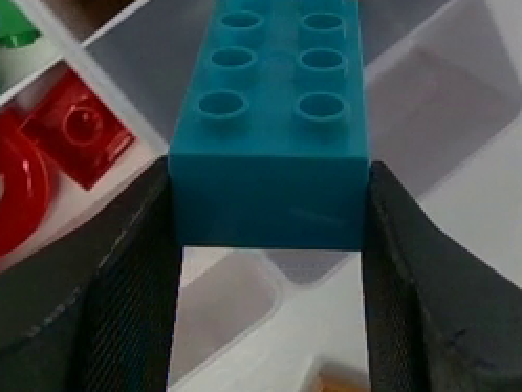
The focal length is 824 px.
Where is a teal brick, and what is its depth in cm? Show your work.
Position in the image: (271, 101)
Endpoints: (180, 112), (364, 116)
Span in pixels = √((364 − 180)² + (116 − 112)²) = 184 px
True span ≈ 3.1 cm
Depth = focal length × true span / span in pixels = 824 × 3.1 / 184 = 13.9 cm
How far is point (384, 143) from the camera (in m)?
0.306
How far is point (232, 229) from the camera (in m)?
0.134
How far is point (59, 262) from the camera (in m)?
0.095
